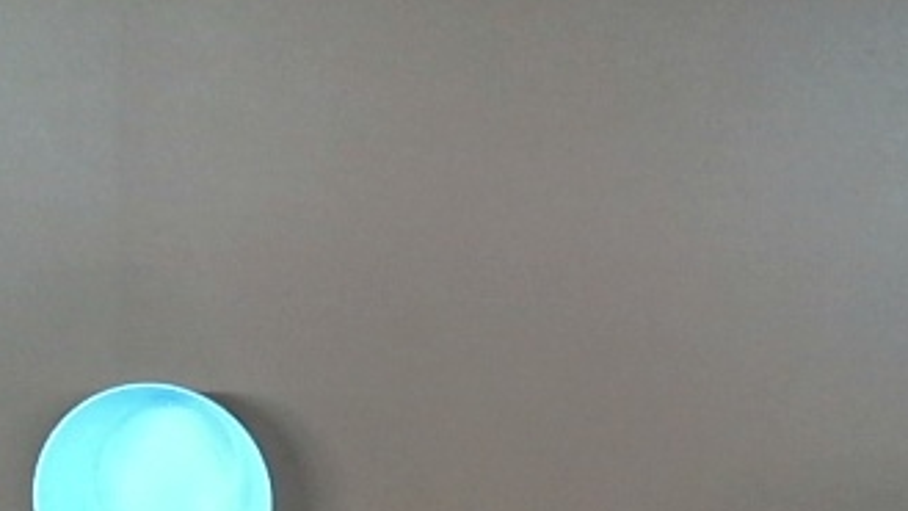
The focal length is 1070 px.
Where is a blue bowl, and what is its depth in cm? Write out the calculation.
Position in the image: (155, 501)
Edges: (34, 499), (271, 499)
Size in the image = 271 - 34 = 237 px
True size ≈ 12.0 cm
Distance = focal length × true size / size in the image = 1070 × 12.0 / 237 = 54.2 cm
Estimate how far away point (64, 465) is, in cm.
55.0
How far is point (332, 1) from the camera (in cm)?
54.1
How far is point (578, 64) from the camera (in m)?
0.545
